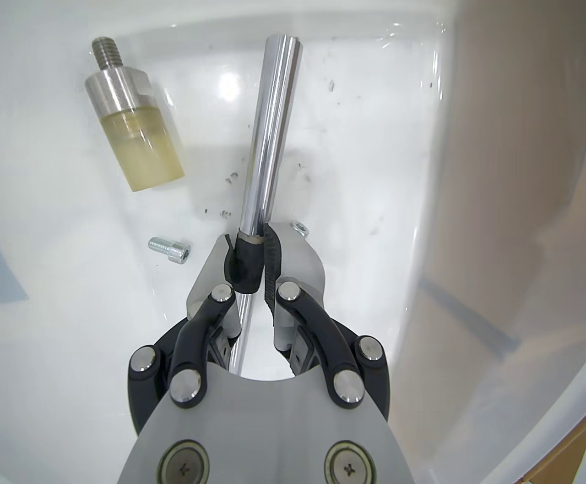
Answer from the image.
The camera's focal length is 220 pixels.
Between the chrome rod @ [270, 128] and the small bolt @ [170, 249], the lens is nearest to the chrome rod.
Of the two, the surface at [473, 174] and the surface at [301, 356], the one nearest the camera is the surface at [301, 356].
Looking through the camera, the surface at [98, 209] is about 116 millimeters away.
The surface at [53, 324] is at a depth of 146 millimeters.
